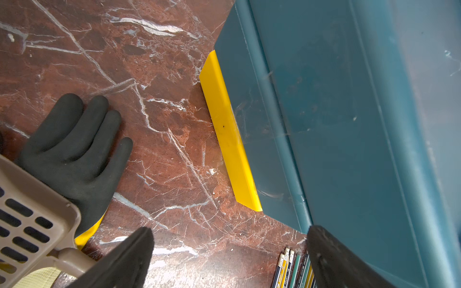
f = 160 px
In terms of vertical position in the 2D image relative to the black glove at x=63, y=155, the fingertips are further down.
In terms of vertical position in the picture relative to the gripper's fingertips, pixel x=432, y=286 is further down.
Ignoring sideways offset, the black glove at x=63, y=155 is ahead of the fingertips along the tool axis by 9cm.
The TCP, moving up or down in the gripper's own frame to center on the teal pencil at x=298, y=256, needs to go 24cm down.
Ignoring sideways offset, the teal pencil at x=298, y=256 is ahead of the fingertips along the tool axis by 13cm.
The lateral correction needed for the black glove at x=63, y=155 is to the left.
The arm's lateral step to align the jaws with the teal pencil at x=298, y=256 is 14cm right.
